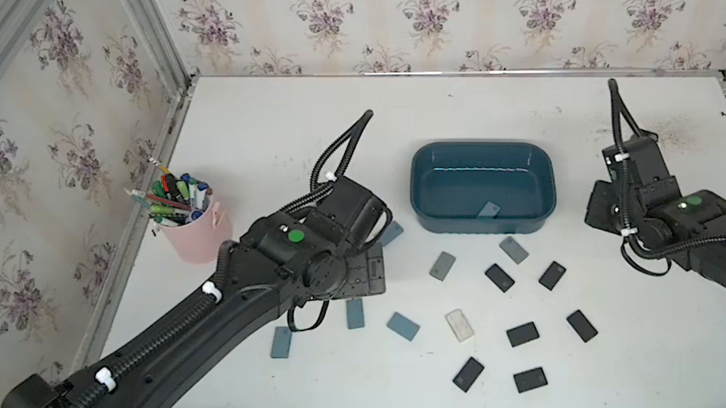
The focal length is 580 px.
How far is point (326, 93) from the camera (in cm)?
120.2
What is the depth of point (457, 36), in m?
1.190
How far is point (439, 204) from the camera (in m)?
1.008
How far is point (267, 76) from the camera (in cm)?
123.9
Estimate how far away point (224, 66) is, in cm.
123.2
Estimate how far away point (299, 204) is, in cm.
62.8
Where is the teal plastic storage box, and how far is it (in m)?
(450, 182), 1.034 m
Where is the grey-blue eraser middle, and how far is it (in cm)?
(404, 327), 88.1 cm
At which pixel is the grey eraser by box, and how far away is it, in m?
(513, 250), 0.964 m
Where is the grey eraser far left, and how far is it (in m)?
(282, 337), 0.866 m
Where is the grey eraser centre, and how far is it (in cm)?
(442, 263), 94.8 cm
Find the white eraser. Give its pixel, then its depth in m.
(456, 319), 0.885 m
